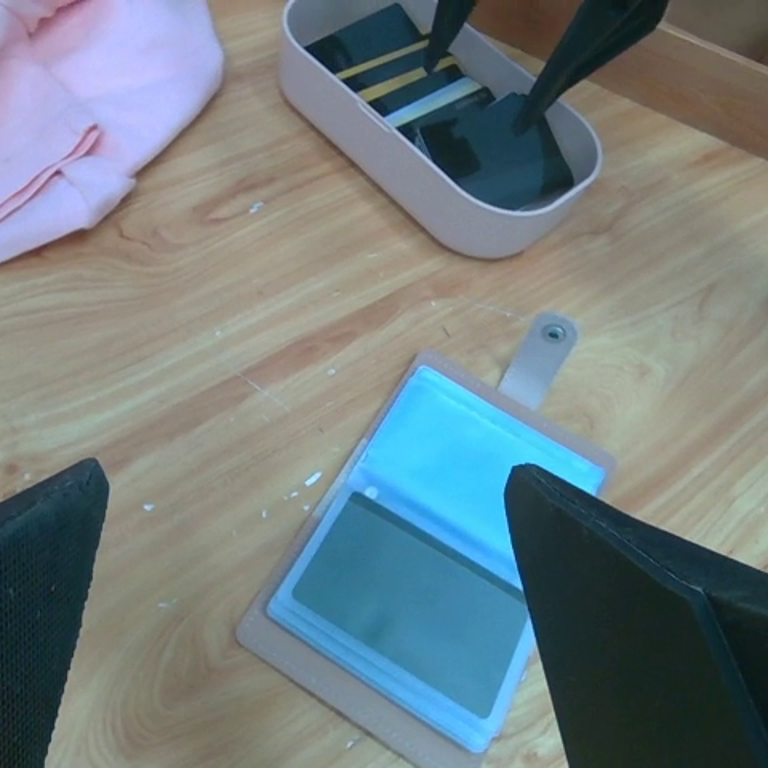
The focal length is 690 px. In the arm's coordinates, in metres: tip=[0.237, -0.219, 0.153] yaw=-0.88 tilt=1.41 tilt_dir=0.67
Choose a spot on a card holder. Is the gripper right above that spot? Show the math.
Card holder: pixel (384, 616)
Where the gripper would land: (260, 618)
Error right in the picture ≈ 0.047 m
Error up in the picture ≈ 0.001 m
Picture right, in the arm's axes = (cos(yaw), sin(yaw)) = (cos(-0.88), sin(-0.88)) = (0.637, -0.771)
Picture up, in the arm's axes = (-sin(yaw), cos(yaw)) = (0.771, 0.637)
Move = error right × picture right + error up × picture up = 0.047 × (0.637, -0.771) + 0.001 × (0.771, 0.637) = (0.031, -0.036) m
Target = tip + move = (0.237, -0.219) + (0.031, -0.036) = (0.268, -0.255) m
Distance to move = √(0.031² + (-0.036)²) = 0.048 m
Lined up (within 0.02 m)? 0.048 ≥ 0.02, so no
